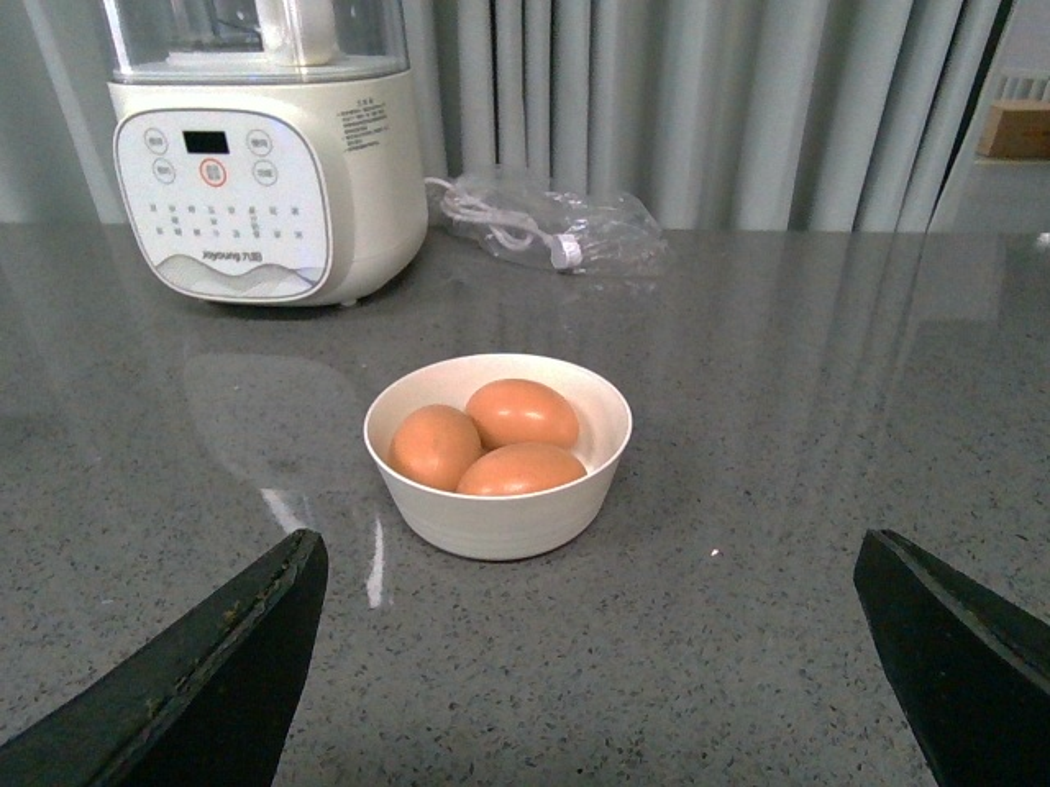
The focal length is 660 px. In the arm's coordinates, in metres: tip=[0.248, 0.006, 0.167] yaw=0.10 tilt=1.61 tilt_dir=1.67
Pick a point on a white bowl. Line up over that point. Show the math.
White bowl: pixel (496, 500)
Going straight down, the gripper lands: below the image
Offset right in the image ≈ -0.021 m
Offset up in the image ≈ 0.120 m
Image right, in the arm's axes = (cos(yaw), sin(yaw)) = (cos(0.10), sin(0.10)) = (0.995, 0.100)
Image up, in the arm's axes = (-sin(yaw), cos(yaw)) = (-0.100, 0.995)
Move = offset right · image right + offset up · image up = -0.021 · (0.995, 0.100) + 0.120 · (-0.100, 0.995) = (-0.033, 0.117) m
Target = tip + move = (0.248, 0.006) + (-0.033, 0.117) = (0.215, 0.123) m
Length of the move = √((-0.033)² + 0.117²) = 0.122 m
Lined up before moving (within 0.02 m)? 0.122 ≥ 0.02, so no
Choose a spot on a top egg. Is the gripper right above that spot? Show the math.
Top egg: pixel (522, 412)
Going straight down, the gripper lands: below the image
Offset right in the image ≈ -0.013 m
Offset up in the image ≈ 0.193 m
Image right, in the arm's axes = (cos(yaw), sin(yaw)) = (cos(0.10), sin(0.10)) = (0.995, 0.100)
Image up, in the arm's axes = (-sin(yaw), cos(yaw)) = (-0.100, 0.995)
Move = offset right · image right + offset up · image up = -0.013 · (0.995, 0.100) + 0.193 · (-0.100, 0.995) = (-0.032, 0.191) m
Target = tip + move = (0.248, 0.006) + (-0.032, 0.191) = (0.216, 0.197) m
Length of the move = √((-0.032)² + 0.191²) = 0.194 m
Lined up (within 0.02 m)? 0.194 ≥ 0.02, so no
